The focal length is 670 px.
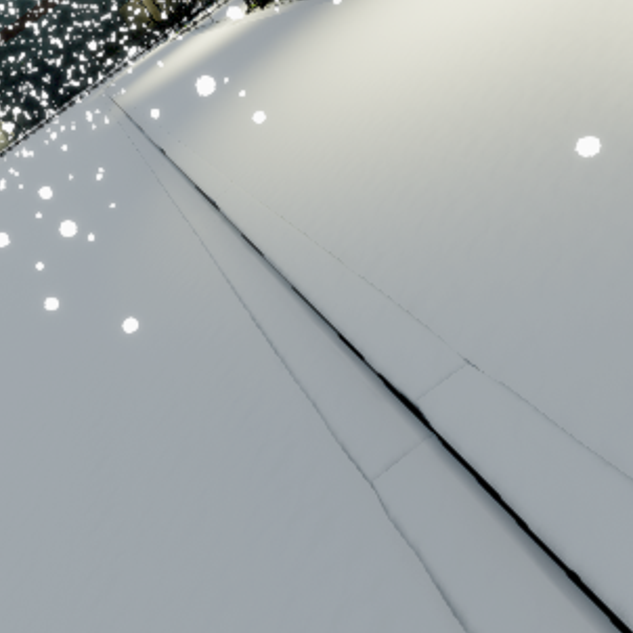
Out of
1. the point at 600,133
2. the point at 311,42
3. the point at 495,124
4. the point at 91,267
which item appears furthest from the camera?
the point at 311,42

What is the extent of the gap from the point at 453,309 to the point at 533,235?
2.10 ft

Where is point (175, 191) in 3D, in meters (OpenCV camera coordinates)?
(-2.23, -1.96, 10.05)

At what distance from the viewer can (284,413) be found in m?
4.40

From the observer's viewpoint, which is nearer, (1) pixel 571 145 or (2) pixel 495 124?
(1) pixel 571 145

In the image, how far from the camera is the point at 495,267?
3.94 m

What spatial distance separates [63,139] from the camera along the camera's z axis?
30.5 meters

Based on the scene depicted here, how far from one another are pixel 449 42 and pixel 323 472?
5.66 m

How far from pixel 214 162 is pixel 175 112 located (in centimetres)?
681

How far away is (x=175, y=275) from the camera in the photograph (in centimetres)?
741

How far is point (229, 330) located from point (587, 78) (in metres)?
3.34

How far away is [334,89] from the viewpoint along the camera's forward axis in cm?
881

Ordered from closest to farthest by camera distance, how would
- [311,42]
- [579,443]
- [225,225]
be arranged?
1. [579,443]
2. [225,225]
3. [311,42]

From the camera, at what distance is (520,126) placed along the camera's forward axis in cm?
507

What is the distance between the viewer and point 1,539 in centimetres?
504

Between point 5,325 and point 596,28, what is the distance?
27.9ft

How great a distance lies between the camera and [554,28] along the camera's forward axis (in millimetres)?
6226

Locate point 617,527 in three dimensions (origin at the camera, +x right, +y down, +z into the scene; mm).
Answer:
(937, 650, 2477)

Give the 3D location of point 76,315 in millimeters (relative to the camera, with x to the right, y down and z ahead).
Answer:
(-3072, -29, 8223)

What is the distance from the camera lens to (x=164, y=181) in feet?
36.1

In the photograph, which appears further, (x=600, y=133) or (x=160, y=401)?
(x=160, y=401)

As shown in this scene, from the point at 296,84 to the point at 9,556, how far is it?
7.89 m

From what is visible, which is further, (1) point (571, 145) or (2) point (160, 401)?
(2) point (160, 401)
